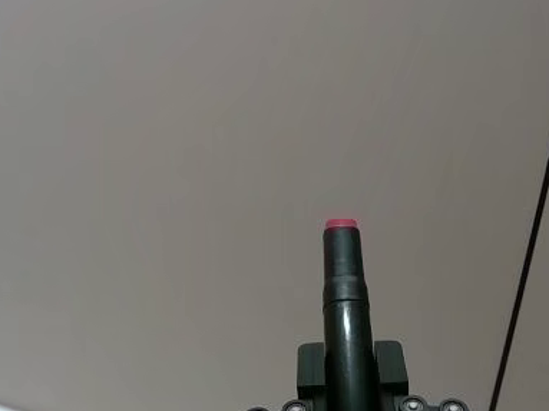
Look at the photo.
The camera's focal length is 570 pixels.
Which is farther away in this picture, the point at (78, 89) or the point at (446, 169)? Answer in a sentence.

I'd go with the point at (78, 89).

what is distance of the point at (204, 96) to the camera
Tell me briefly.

About 39.2 centimeters.

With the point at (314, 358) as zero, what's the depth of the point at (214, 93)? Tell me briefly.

About 23.7 centimeters further away.

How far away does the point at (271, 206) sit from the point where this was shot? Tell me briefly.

Looks like 39.2 centimeters.

